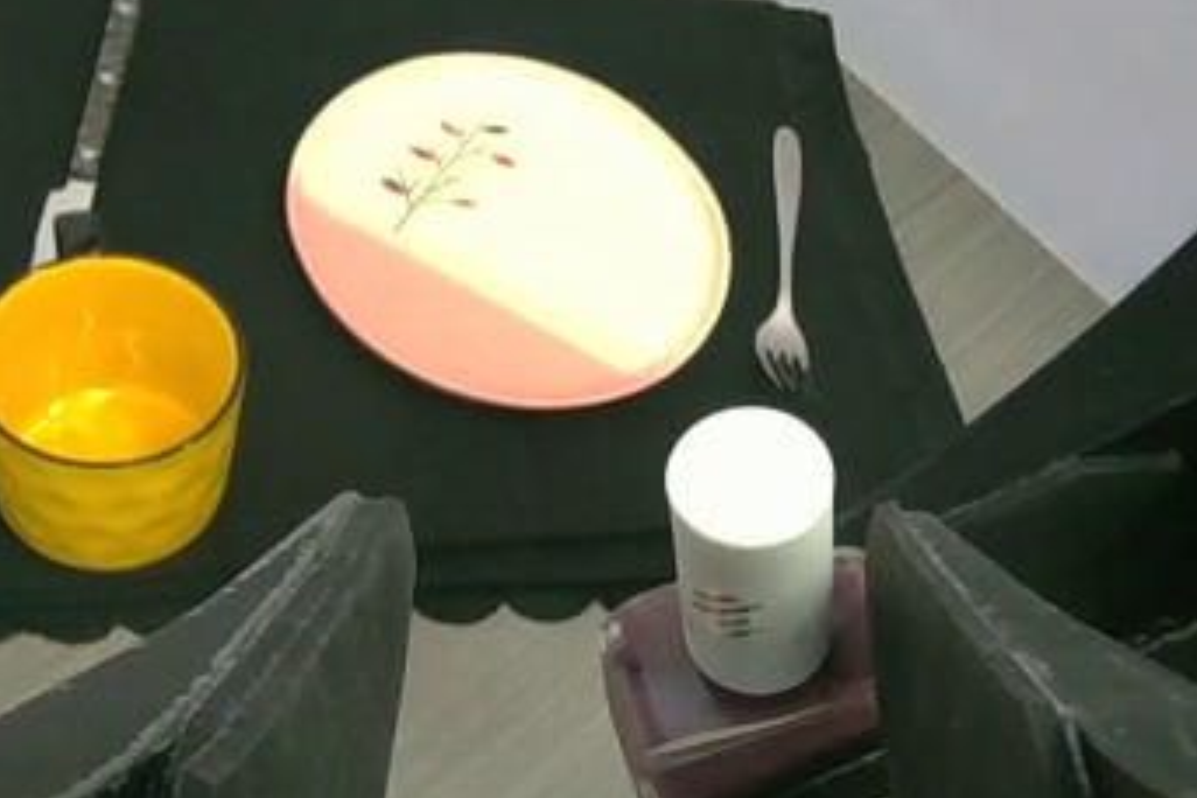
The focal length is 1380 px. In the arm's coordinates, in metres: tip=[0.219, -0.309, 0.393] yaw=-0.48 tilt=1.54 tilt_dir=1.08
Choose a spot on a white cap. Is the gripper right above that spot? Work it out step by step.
White cap: pixel (757, 530)
Spot straight below the gripper: (637, 539)
Gap right in the image ~ 0.003 m
Gap up in the image ~ -0.013 m
Image right, in the arm's axes = (cos(yaw), sin(yaw)) = (cos(-0.48), sin(-0.48)) = (0.887, -0.462)
Image up, in the arm's axes = (-sin(yaw), cos(yaw)) = (0.462, 0.887)
Move = gap right * image right + gap up * image up = 0.003 * (0.887, -0.462) + (-0.013) * (0.462, 0.887) = (-0.003, -0.013) m
Goal = tip + move = (0.219, -0.309) + (-0.003, -0.013) = (0.216, -0.322) m
Length of the move = sqrt((-0.003)**2 + (-0.013)**2) = 0.013 m
Lined up (within 0.02 m)? 0.013 < 0.02, so yes
